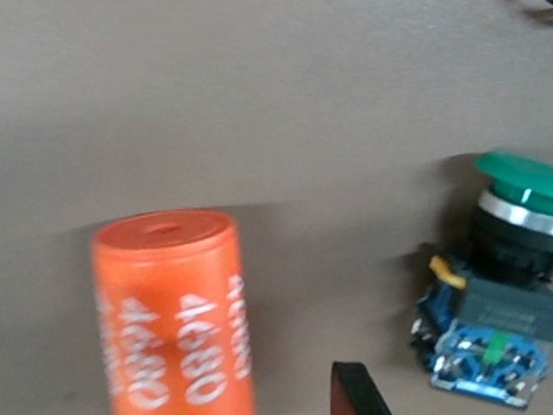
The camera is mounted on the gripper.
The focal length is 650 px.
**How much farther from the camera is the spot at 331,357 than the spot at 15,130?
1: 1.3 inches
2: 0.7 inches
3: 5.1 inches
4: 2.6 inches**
1

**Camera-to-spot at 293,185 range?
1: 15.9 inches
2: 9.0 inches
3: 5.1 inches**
2

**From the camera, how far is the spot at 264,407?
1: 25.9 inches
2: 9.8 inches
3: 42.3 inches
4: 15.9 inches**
2

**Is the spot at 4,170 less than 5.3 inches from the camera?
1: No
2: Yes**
1

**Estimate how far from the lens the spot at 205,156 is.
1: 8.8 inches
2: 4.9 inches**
1

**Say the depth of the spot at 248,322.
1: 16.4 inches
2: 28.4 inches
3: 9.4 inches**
3

